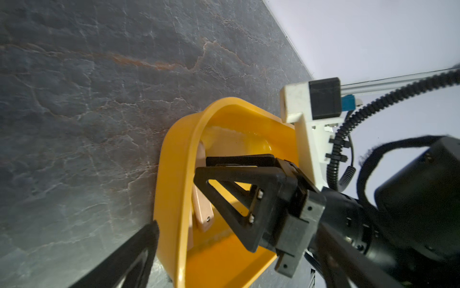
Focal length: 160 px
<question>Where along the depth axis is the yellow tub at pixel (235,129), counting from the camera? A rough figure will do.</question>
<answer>9 inches.</answer>
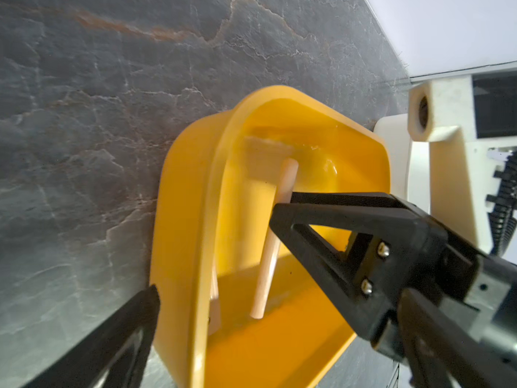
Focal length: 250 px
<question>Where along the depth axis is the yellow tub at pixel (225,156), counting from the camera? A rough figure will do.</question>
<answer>4 inches.</answer>
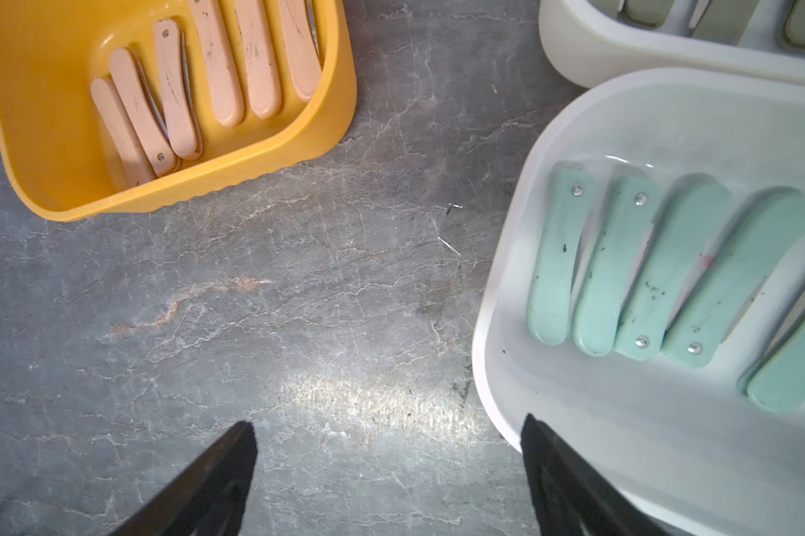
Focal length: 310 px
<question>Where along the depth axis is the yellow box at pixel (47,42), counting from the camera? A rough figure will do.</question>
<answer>9 inches.</answer>
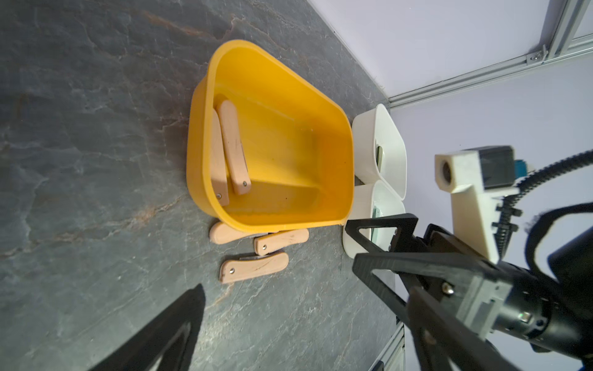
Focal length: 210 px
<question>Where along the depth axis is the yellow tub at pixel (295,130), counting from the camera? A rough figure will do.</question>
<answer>13 inches.</answer>
